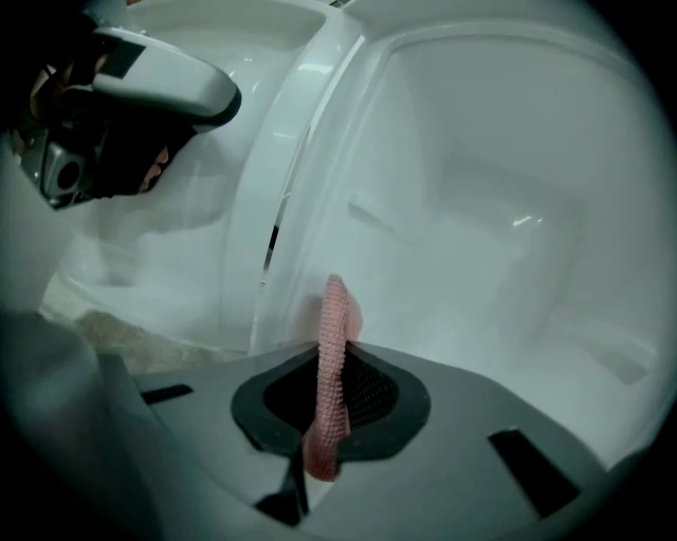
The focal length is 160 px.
What's the camera's distance to pixel (445, 287)? Report lengths in m. Answer in a sentence.
Answer:
Pixel (445, 287) sits 0.178 meters from the camera.
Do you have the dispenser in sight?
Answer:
No.
